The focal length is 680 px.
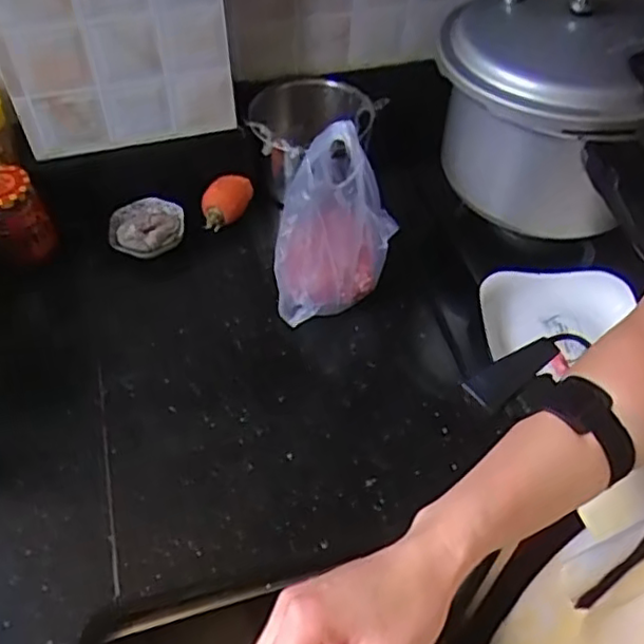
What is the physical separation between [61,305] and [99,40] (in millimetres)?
334

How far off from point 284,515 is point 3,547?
252 millimetres

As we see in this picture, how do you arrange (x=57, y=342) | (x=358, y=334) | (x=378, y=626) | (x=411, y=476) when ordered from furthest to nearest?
(x=57, y=342) > (x=358, y=334) > (x=411, y=476) > (x=378, y=626)

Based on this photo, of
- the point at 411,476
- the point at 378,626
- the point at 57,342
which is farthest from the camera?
the point at 57,342

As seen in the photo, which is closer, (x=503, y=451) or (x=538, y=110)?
(x=503, y=451)

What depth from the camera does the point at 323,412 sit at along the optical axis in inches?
27.71

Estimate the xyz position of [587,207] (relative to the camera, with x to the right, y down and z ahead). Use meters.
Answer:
(0.287, -0.124, 0.730)

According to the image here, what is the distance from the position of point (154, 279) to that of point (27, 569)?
35.3 centimetres

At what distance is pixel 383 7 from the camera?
86.6 cm

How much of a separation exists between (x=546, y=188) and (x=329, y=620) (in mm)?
545

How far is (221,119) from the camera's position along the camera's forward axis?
815 millimetres

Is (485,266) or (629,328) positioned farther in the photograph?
(485,266)

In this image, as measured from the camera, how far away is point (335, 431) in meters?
0.692

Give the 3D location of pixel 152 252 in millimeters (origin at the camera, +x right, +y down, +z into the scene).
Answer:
(-206, -84, 820)

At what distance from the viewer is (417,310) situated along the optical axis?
0.794m

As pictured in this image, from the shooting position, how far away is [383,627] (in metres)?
0.345

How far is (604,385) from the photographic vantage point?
453 mm

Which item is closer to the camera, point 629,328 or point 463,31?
point 629,328

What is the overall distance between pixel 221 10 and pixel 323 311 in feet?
1.124

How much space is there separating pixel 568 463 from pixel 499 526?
0.062m

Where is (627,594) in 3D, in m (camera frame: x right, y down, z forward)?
(0.219, 0.196, 0.485)

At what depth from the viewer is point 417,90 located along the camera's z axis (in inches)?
33.24

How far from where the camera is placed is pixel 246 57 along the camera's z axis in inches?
32.16
